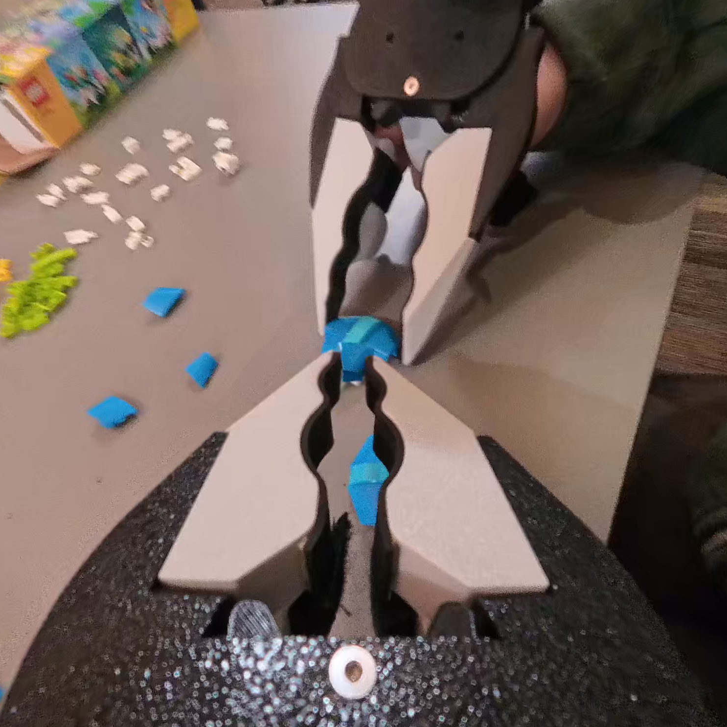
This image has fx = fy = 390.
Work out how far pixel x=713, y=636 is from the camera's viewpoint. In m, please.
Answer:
0.203 meters
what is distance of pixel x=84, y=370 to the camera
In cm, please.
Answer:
24.4 centimeters
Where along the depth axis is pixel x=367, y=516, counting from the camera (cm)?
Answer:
16.1 centimeters
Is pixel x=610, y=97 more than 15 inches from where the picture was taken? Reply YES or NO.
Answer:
NO
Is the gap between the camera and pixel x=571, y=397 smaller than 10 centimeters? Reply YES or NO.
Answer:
NO
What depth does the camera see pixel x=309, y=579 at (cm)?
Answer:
7.0 centimeters
